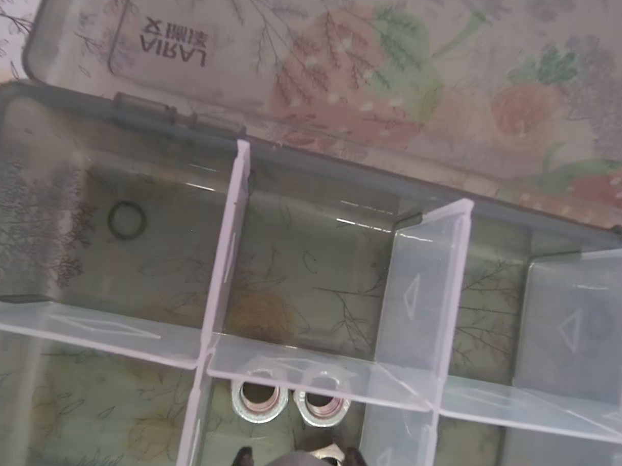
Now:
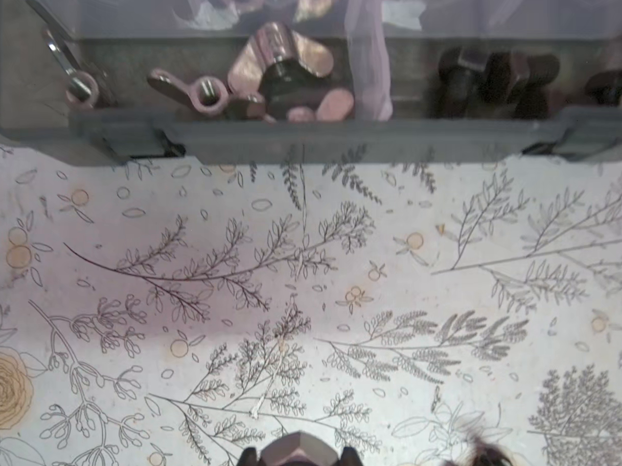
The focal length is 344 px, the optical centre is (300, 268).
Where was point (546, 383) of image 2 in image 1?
out of view
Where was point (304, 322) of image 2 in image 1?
out of view
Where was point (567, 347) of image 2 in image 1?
out of view
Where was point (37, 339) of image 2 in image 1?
out of view
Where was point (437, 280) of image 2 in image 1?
out of view
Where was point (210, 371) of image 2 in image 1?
out of view
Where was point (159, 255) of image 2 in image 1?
out of view
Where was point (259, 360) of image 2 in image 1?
out of view
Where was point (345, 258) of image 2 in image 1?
out of view
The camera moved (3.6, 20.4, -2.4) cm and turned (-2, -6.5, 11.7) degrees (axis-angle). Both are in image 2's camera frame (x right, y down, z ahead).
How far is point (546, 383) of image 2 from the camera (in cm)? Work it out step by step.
Match in image 1: out of view, so can't triangulate
Depth by eye ≈ 18.3 cm
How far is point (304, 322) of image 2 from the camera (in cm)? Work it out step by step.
Match in image 1: out of view, so can't triangulate
Depth by eye ≈ 18.1 cm
